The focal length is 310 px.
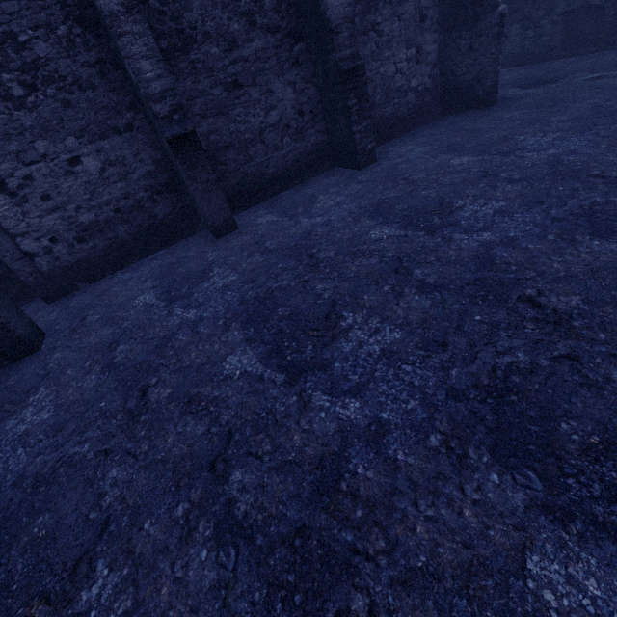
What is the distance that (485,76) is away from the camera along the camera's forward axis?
9320 mm

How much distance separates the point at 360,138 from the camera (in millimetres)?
8031

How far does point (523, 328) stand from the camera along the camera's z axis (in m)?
3.11

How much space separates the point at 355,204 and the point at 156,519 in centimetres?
620

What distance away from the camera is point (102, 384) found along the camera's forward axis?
4.34 m

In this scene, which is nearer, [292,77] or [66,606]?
[66,606]

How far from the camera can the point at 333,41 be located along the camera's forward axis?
22.7 feet

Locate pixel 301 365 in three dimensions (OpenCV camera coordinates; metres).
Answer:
(-0.08, 0.66, 3.56)

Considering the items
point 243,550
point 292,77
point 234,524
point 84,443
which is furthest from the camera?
point 292,77

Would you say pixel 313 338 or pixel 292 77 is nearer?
pixel 313 338

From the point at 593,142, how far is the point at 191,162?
785 cm

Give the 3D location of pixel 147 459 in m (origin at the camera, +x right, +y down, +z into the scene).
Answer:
(-1.64, 1.55, 3.16)

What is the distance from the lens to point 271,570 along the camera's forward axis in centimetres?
216

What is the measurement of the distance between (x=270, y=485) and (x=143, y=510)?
3.95 feet

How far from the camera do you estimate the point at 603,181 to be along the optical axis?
4719mm

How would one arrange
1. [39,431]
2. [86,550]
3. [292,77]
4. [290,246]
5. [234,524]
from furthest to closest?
[292,77] > [290,246] > [39,431] > [86,550] > [234,524]

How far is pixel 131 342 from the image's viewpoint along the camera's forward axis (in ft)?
16.3

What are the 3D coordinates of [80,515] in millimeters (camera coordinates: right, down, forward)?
(-2138, 1939, 2893)

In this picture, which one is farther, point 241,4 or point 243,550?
point 241,4

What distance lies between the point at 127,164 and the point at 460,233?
7015mm

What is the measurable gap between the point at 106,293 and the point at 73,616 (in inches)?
232

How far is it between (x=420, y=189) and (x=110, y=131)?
6613 millimetres

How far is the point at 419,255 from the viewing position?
4.57 metres
